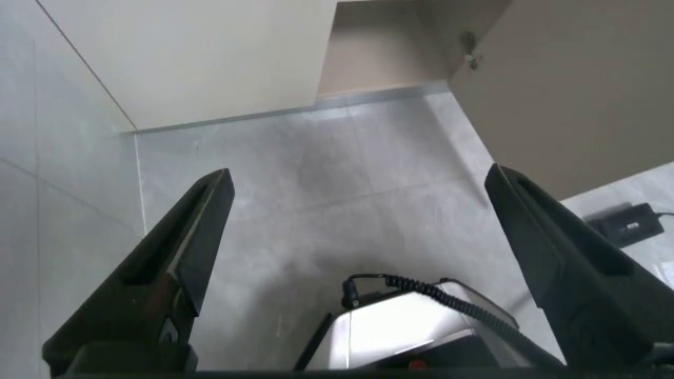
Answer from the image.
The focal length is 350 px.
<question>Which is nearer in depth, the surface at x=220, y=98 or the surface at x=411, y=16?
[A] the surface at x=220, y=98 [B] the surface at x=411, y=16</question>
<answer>A</answer>
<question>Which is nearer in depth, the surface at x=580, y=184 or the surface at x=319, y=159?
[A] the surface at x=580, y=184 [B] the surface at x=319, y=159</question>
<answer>A</answer>
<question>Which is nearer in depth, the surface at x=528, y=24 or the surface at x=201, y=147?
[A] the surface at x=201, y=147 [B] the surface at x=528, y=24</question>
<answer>B</answer>
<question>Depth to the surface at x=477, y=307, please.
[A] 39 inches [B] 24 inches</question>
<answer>B</answer>
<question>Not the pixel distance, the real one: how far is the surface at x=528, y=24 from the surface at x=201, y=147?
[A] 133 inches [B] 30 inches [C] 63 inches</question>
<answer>B</answer>
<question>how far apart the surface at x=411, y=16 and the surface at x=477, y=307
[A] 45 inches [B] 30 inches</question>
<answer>B</answer>
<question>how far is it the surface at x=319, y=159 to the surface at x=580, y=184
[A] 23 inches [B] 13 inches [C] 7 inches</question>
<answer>A</answer>
